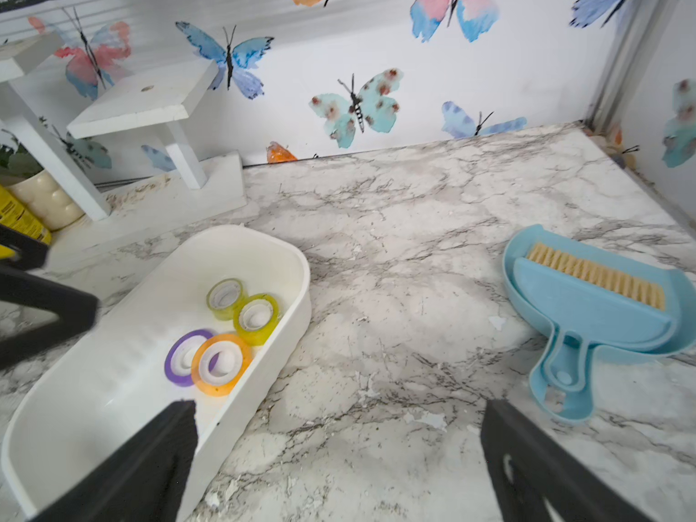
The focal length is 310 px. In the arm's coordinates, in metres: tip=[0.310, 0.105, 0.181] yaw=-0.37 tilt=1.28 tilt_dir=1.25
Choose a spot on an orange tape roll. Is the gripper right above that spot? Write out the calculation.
Orange tape roll: pixel (214, 380)
Going straight down, the gripper lands at: (372, 515)
Offset right in the image ~ -0.134 m
Offset up in the image ~ 0.089 m
Image right, in the arm's axes = (cos(yaw), sin(yaw)) = (cos(-0.37), sin(-0.37)) = (0.932, -0.362)
Image up, in the arm's axes = (-sin(yaw), cos(yaw)) = (0.362, 0.932)
Move = offset right * image right + offset up * image up = -0.134 * (0.932, -0.362) + 0.089 * (0.362, 0.932) = (-0.093, 0.131) m
New position = tip + move = (0.310, 0.105) + (-0.093, 0.131) = (0.217, 0.236) m
Distance to move = sqrt((-0.093)**2 + 0.131**2) = 0.161 m
Lined up (within 0.02 m)? 0.161 >= 0.02, so no
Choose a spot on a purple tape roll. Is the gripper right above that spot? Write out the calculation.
Purple tape roll: pixel (178, 372)
Going straight down, the gripper lands at: (372, 515)
Offset right in the image ~ -0.177 m
Offset up in the image ~ 0.101 m
Image right, in the arm's axes = (cos(yaw), sin(yaw)) = (cos(-0.37), sin(-0.37)) = (0.932, -0.362)
Image up, in the arm's axes = (-sin(yaw), cos(yaw)) = (0.362, 0.932)
Move = offset right * image right + offset up * image up = -0.177 * (0.932, -0.362) + 0.101 * (0.362, 0.932) = (-0.128, 0.158) m
New position = tip + move = (0.310, 0.105) + (-0.128, 0.158) = (0.182, 0.263) m
Distance to move = sqrt((-0.128)**2 + 0.158**2) = 0.203 m
Lined up (within 0.02 m)? 0.203 >= 0.02, so no
